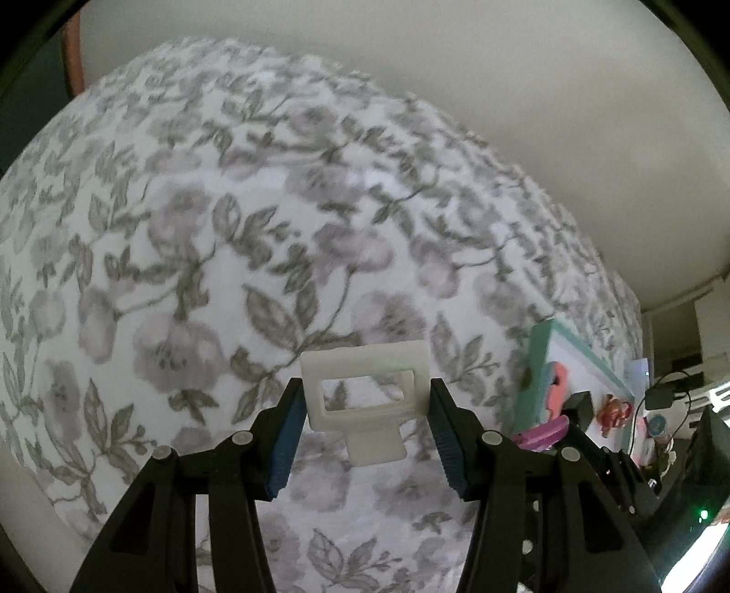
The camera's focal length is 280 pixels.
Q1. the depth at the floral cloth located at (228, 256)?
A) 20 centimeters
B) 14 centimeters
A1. A)

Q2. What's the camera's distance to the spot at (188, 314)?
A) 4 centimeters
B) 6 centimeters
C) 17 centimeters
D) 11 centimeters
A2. C)

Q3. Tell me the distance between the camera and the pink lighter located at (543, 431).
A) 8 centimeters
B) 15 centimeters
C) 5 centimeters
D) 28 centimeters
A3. B)

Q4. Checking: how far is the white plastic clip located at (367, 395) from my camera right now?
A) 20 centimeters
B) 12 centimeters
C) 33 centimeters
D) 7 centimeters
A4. A)

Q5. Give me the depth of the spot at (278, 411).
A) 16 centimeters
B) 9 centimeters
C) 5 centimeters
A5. B)

